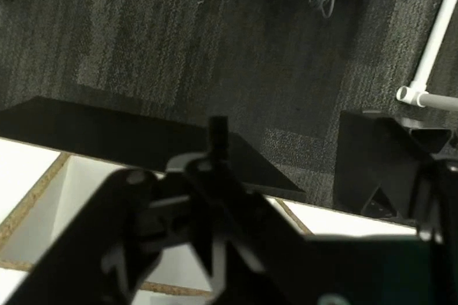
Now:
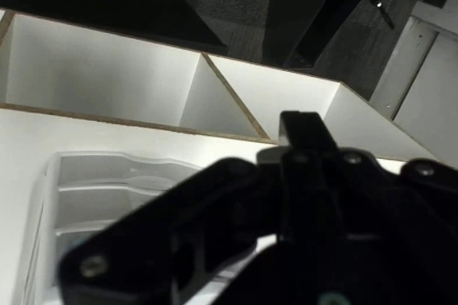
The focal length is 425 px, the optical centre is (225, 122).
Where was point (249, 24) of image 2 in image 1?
[316, 168]
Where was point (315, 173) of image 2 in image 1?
on the gripper
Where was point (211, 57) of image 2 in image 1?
[286, 204]
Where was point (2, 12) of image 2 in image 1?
[57, 154]
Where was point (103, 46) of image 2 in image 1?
hidden
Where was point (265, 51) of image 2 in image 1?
[335, 198]
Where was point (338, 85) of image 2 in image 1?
hidden
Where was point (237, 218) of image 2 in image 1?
on the gripper
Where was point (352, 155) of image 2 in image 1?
on the gripper
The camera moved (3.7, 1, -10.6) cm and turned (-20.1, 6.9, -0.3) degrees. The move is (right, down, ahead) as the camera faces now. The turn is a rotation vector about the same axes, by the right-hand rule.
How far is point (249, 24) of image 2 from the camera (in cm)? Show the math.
Same point in image 1: (316, 168)
Lens distortion: small
Without the rotation = (316, 168) rotated by (20.1, -6.9, 0.3) degrees = (265, 17)
Shift in x = 265 - 249 = 16 px
Pixels from centre = 265 - 225 = 40 px
Depth = (focal length * move right - pixels from centre * move ahead) / shift = (425 * 3.7 - 40 * (-10.6)) / 16 = (1572.5 - (-424)) / 16 = 1996.5 / 16 = 124.8 cm
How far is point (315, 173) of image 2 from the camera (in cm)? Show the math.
Same point in image 1: it moves with the camera, so can't triangulate
Depth ≈ 11.9 cm
